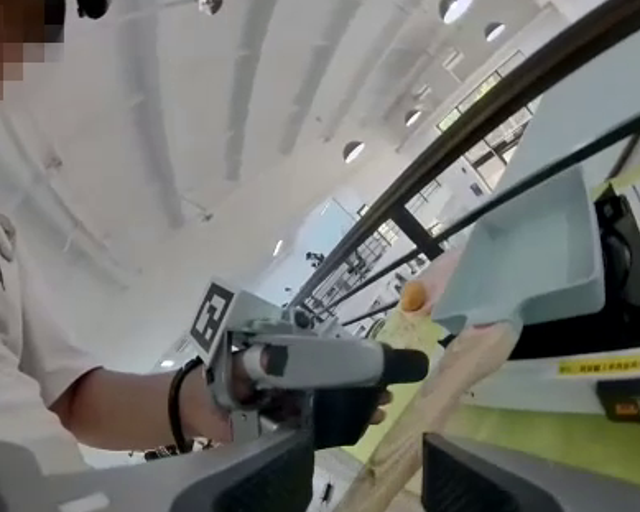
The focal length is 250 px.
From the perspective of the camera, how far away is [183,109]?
295.2 cm

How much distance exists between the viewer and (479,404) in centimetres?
20.7

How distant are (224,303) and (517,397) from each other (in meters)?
0.279

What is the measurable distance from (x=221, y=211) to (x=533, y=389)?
5.004 m

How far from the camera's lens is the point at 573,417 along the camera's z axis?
0.383 feet

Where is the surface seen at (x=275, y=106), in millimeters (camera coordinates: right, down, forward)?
(-804, -2535, 4147)

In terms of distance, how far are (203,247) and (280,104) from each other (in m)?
2.831

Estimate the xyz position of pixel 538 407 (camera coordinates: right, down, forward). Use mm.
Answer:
(200, 133, 146)

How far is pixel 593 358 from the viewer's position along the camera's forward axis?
100 millimetres

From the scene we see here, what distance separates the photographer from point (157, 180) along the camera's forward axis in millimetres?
3352

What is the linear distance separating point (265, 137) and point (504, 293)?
16.323ft

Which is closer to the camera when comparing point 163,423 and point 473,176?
point 163,423

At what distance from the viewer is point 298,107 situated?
453.0cm

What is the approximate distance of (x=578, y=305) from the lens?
0.110 metres

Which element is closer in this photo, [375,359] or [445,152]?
[375,359]

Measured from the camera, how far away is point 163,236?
13.531ft

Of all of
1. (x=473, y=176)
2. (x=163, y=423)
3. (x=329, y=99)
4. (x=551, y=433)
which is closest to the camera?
(x=551, y=433)

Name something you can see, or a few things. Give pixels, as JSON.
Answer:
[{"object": "handle", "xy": [407, 433]}]
